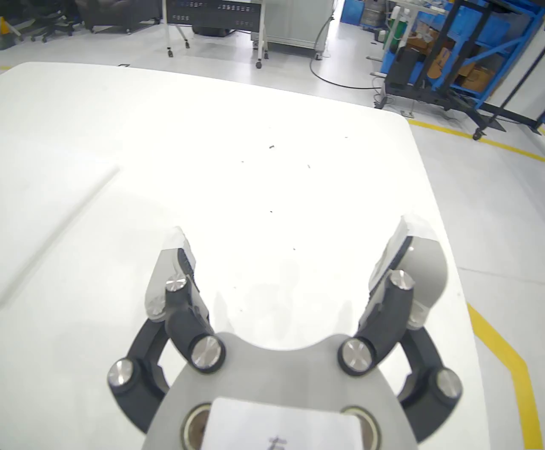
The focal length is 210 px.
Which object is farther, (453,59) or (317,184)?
(453,59)

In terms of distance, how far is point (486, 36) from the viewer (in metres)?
1.615

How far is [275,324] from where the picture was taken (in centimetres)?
18.7

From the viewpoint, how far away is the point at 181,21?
6.618 feet

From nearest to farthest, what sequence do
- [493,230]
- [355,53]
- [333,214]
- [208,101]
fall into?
[333,214]
[208,101]
[493,230]
[355,53]

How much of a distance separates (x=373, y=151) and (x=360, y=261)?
0.212 m

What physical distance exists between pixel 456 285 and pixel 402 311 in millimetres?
233

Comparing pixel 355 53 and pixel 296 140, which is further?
pixel 355 53

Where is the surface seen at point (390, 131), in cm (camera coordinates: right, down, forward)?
(22.1, -15.9, 38.9)

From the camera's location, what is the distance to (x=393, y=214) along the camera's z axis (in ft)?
0.895

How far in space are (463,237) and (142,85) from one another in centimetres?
154.5

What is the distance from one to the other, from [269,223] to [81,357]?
0.217m

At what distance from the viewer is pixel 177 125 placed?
0.340 meters

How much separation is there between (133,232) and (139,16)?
416.7 centimetres

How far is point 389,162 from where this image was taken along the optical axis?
1.095 feet

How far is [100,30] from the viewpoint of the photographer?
2.672 metres

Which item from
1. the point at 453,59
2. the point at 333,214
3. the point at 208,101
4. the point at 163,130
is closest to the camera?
the point at 333,214

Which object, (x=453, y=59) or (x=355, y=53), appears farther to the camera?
(x=355, y=53)

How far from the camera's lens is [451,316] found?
0.673ft

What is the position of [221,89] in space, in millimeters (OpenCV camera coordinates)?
(-117, -261, 421)

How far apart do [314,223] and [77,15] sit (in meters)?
4.900

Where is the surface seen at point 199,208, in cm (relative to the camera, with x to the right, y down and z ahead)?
(-9.5, -0.6, 24.9)

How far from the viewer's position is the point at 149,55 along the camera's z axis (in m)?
2.172
